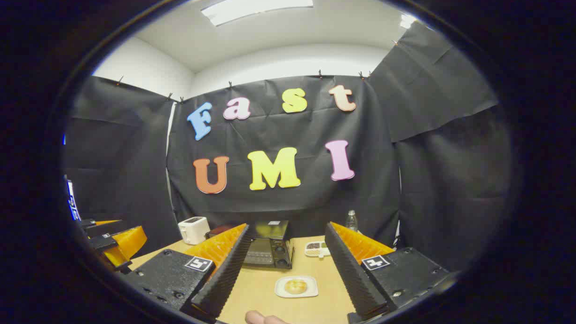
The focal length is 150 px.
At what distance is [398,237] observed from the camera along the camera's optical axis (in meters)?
0.847

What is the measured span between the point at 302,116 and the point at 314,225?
90.9cm

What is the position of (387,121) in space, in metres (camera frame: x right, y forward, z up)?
(0.805, 0.971, 0.385)

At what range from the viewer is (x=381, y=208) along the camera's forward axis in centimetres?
90.5

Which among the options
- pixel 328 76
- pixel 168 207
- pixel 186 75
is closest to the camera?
pixel 168 207

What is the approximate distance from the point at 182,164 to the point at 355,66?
210.0 centimetres

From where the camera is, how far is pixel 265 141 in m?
1.078

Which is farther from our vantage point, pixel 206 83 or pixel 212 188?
pixel 206 83

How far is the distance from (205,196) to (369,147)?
133.8cm

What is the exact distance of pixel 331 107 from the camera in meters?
1.070

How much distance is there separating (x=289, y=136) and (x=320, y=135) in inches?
8.87

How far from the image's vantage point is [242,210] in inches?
39.06

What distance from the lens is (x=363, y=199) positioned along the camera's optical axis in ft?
3.076

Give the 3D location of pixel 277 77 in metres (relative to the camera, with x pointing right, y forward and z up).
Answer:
(-0.099, 1.203, 0.916)

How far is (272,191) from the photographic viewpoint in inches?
39.91

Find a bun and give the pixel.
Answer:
(295, 286)

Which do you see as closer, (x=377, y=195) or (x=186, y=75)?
(x=377, y=195)

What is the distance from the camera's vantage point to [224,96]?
113.0 centimetres
